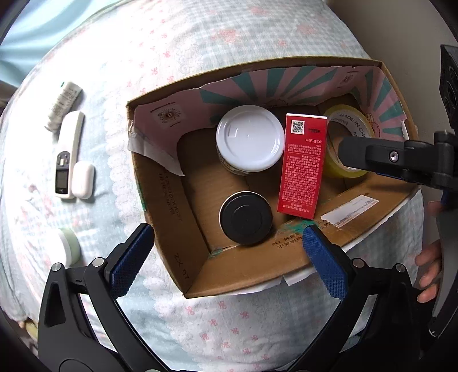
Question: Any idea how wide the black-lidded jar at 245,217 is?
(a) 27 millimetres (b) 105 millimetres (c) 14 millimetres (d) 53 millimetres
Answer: (d)

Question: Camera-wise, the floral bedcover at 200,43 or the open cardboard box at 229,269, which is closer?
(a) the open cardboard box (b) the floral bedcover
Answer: (a)

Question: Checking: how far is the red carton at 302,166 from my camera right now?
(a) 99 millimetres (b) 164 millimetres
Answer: (b)

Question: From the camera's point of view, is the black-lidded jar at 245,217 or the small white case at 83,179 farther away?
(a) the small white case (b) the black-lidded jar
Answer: (a)

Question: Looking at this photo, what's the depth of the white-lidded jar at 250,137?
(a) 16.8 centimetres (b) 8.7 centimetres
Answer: (a)

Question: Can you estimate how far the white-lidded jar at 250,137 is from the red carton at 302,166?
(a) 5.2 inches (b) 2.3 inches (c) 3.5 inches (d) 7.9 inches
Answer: (b)

